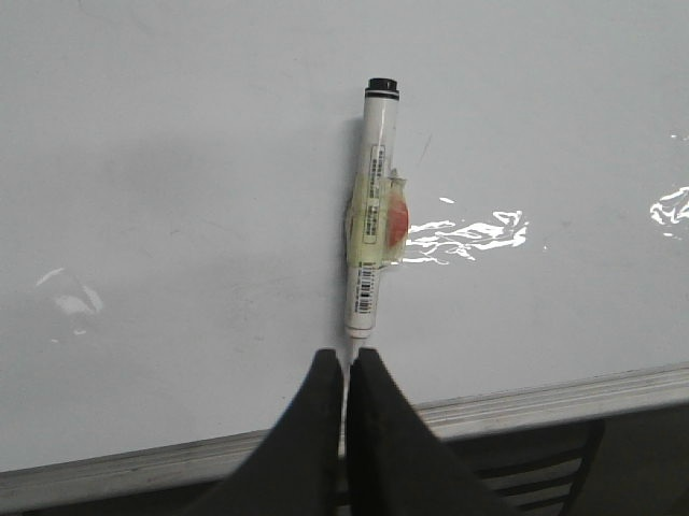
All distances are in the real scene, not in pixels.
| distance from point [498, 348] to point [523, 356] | 13 millimetres |
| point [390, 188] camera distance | 238 millimetres |
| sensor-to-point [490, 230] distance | 262 millimetres |
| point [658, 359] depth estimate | 270 millimetres |
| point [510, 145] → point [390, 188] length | 68 millimetres |
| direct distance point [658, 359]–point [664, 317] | 21 millimetres |
